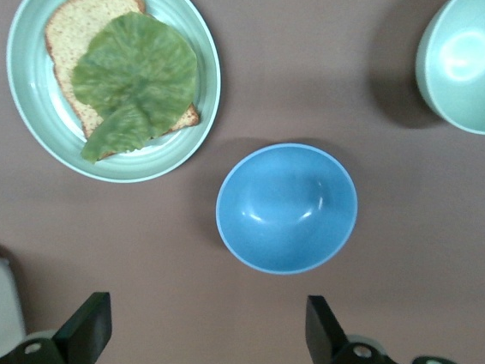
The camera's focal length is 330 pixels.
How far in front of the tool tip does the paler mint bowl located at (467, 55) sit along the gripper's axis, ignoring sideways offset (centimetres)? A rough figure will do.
Approx. 17 centimetres.
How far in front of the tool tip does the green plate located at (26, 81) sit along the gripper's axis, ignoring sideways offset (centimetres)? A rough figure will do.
Approx. 17 centimetres.
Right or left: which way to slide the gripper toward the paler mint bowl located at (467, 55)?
The answer is right.
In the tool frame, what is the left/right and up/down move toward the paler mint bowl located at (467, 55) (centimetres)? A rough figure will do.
Shift 24 centimetres to the right and 17 centimetres up.
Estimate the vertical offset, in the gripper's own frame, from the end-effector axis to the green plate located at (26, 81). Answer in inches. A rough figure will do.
The up/down offset of the green plate located at (26, 81) from the tool axis, in the tool frame, is 6 inches up.
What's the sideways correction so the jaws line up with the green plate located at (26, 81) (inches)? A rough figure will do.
Roughly 7 inches to the left.
